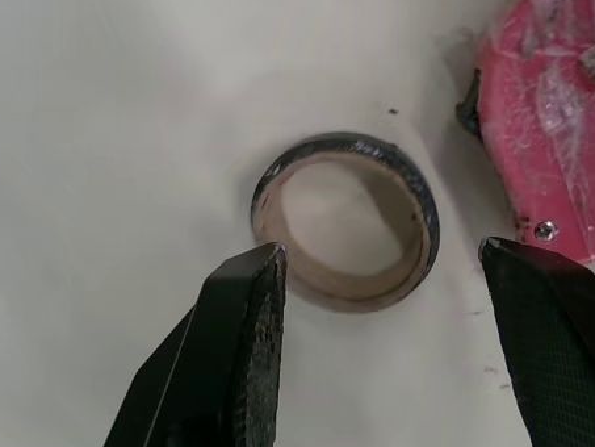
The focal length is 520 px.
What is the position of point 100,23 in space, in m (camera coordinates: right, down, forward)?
(-0.041, -0.042, 0.110)

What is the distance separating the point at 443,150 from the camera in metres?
0.106

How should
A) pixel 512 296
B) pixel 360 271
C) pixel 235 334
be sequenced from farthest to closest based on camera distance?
1. pixel 360 271
2. pixel 512 296
3. pixel 235 334

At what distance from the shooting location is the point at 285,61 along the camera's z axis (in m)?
0.105

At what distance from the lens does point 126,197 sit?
123 mm

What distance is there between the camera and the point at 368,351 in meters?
0.124

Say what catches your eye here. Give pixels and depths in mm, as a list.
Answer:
- tape roll [355,284]: 121 mm

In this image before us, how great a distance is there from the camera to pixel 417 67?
0.334 feet

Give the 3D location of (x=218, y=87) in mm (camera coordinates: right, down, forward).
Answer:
(-16, -29, 110)

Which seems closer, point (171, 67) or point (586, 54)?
point (586, 54)

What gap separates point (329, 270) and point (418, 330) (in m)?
0.025

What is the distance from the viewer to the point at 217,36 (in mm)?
106

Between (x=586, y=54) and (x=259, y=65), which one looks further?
(x=259, y=65)

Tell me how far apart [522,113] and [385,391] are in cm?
7.3

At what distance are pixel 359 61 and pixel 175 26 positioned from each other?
3.9cm

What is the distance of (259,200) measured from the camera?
0.382 ft

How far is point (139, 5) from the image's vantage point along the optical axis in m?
0.107

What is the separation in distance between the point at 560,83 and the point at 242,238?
0.074 meters
